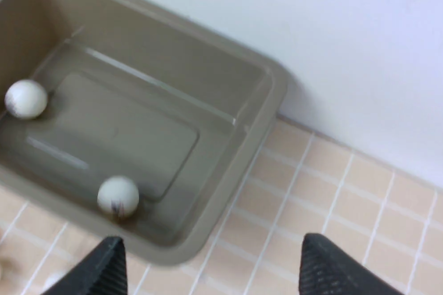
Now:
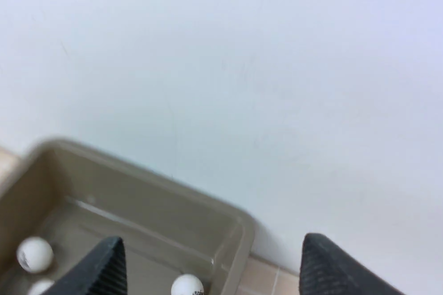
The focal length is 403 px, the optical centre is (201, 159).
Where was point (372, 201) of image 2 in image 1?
out of view
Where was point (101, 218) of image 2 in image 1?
[106, 64]
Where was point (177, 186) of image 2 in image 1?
[193, 23]
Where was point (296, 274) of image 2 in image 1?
[333, 142]
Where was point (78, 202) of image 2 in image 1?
[79, 45]
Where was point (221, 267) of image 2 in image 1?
[244, 128]
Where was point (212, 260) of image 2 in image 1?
[233, 120]
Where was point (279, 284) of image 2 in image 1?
[312, 150]
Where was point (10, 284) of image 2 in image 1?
[0, 130]
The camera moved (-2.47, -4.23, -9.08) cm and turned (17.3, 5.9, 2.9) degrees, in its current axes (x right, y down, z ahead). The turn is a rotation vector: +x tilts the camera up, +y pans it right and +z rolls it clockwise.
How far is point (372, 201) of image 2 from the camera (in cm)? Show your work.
Match in image 1: out of view, so can't triangulate
Estimated depth ≈ 40.9 cm
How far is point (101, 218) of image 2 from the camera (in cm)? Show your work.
Match in image 1: (106, 64)
Lens distortion: small
Corrected for the turn = (106, 64) rotated by (-17.3, -5.9, -2.9) degrees = (62, 193)
Disparity in x = 62 - 101 = -39 px
Pixels from centre = 62 - 201 = -139 px
Depth = (focal length * move right - pixels from centre * move ahead) / disparity = (403 * (-2.47) - (-139) * (-9.08)) / (-39) = (-995.41 - 1262.12) / (-39) = -2257.53 / (-39) = 57.9 cm
